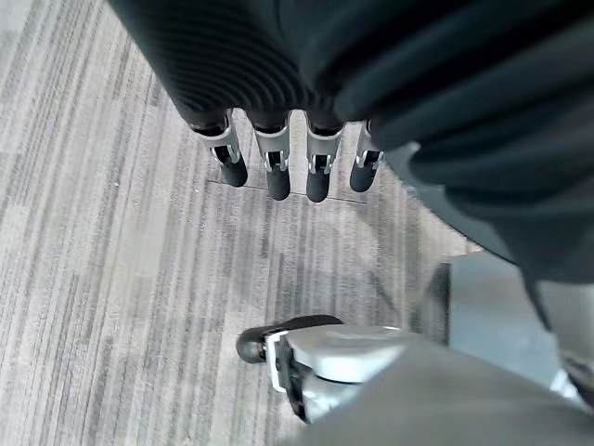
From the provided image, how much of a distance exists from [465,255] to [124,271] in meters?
0.545

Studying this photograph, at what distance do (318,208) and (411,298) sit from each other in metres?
0.224

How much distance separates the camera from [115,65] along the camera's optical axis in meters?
0.507

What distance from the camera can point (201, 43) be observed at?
64 millimetres

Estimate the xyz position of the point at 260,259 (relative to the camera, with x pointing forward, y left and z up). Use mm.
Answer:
(484, 72, -33)

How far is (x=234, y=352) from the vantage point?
0.460 meters

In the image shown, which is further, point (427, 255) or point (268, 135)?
point (427, 255)

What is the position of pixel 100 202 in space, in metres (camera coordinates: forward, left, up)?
(0.469, 0.327, 0.061)

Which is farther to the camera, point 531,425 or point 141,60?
point 141,60

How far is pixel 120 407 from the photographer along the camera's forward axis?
1.408 ft

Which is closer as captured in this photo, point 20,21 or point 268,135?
point 268,135

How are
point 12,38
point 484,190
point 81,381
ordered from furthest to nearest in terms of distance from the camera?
point 12,38 > point 81,381 > point 484,190

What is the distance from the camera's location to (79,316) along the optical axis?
0.441 m

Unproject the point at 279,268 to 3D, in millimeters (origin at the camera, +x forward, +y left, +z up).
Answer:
(486, 40, -47)

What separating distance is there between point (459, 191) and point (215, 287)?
45.1 cm

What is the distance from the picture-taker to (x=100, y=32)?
1.684 ft

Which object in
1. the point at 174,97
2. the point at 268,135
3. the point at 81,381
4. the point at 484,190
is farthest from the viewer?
the point at 81,381

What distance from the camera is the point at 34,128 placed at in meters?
0.473

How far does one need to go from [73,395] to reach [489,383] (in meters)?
0.537

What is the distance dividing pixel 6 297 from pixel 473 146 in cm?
61.7

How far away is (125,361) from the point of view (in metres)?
0.440

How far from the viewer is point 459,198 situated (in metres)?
0.066

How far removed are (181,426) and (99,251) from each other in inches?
11.65
